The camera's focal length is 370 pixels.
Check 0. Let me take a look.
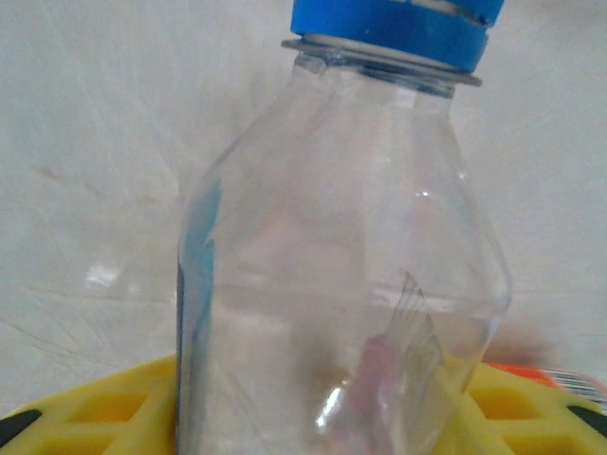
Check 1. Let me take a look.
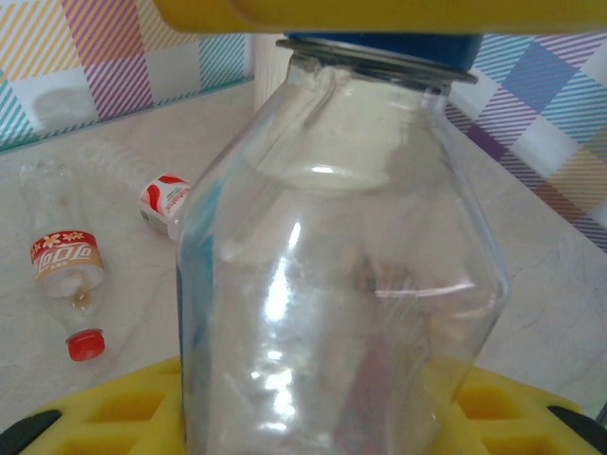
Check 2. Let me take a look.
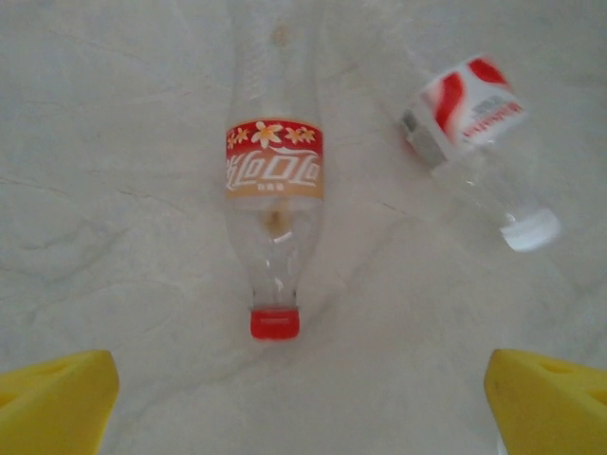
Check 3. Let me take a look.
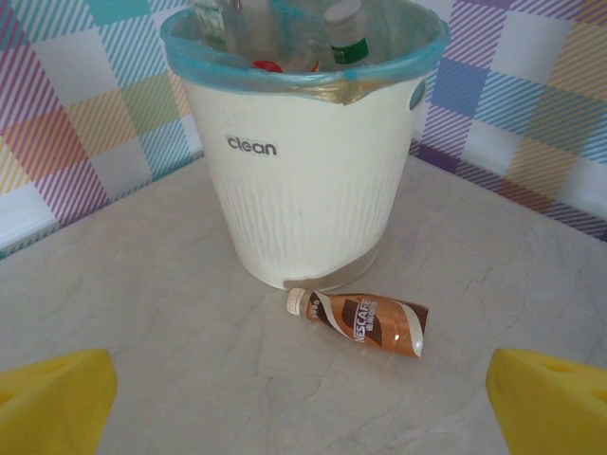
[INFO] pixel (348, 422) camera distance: 37.8 cm
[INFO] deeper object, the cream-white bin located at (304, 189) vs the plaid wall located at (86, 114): The plaid wall
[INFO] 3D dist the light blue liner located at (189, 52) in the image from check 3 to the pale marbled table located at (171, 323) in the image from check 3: 32.0 cm
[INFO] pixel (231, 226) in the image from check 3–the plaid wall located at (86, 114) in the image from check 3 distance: 32.0 cm
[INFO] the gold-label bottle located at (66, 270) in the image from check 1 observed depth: 36.2 cm
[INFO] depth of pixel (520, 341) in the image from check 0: 21.5 cm
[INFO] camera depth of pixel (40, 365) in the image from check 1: 36.3 cm
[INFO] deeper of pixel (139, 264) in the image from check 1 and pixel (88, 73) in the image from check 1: Pixel (88, 73) in the image from check 1
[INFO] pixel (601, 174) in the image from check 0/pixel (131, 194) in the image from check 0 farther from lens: Pixel (601, 174) in the image from check 0
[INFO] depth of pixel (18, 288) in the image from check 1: 40.0 cm
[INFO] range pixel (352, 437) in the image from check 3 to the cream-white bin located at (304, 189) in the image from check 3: 25.0 cm
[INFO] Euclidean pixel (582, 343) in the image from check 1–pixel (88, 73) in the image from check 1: 76.7 cm
